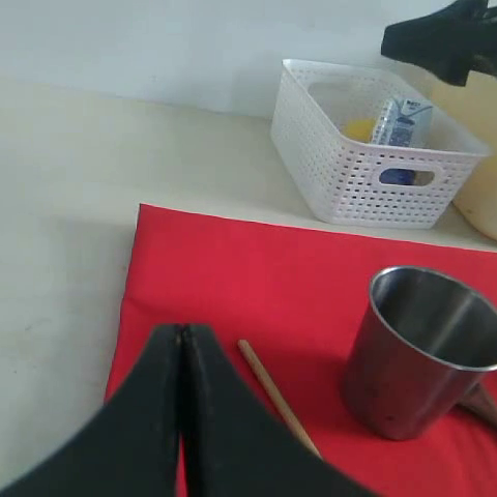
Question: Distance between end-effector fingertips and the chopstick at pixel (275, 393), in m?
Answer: 0.214 m

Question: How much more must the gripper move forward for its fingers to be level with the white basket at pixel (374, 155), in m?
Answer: 0.333 m

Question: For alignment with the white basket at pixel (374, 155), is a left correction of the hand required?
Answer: nope

